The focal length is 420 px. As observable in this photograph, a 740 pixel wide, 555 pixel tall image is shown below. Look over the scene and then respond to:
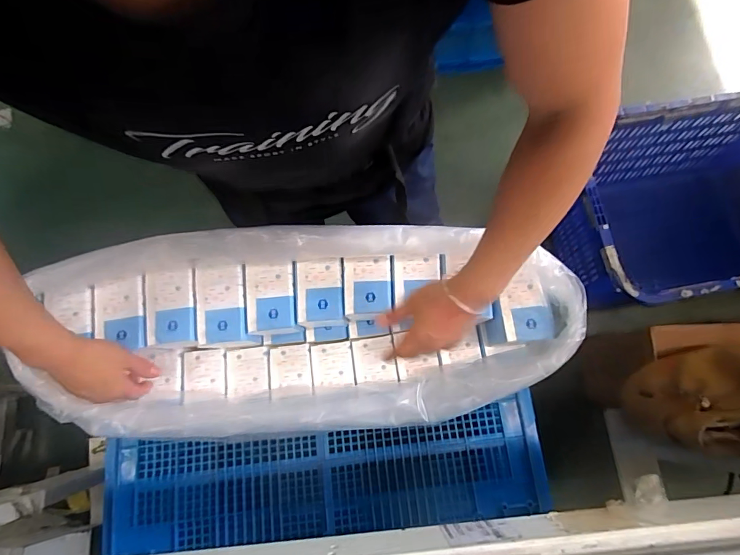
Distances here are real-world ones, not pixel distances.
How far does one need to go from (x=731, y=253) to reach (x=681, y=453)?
2.240 feet

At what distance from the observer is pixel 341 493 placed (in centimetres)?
75.4

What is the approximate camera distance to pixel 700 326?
0.992 m

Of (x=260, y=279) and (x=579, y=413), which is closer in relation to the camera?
(x=260, y=279)

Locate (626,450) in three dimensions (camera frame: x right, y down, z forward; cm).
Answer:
(64.3, 43.4, 104.0)

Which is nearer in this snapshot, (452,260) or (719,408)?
(452,260)

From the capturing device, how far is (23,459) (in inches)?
49.27

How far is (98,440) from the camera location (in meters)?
1.161

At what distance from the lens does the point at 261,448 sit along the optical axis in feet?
2.564

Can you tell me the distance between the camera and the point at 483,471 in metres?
0.748

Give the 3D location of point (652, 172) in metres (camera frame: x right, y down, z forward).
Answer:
(0.967, -0.358, 1.415)

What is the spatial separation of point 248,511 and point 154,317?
407 mm

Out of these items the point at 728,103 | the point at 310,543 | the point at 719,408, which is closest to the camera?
the point at 310,543

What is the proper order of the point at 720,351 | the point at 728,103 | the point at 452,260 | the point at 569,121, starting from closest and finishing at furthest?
the point at 569,121, the point at 452,260, the point at 720,351, the point at 728,103

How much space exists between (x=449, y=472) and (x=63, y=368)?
0.610 m

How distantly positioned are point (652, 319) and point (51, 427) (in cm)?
182.4

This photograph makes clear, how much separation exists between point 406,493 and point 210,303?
1.570ft

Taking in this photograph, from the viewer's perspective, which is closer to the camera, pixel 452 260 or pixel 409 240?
pixel 409 240

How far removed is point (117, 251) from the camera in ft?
1.748

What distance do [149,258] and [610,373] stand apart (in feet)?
3.611

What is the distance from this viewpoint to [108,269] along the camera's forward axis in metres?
0.561

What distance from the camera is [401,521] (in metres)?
0.729

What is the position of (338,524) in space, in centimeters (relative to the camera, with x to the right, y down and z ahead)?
(-5.5, 43.0, 73.6)
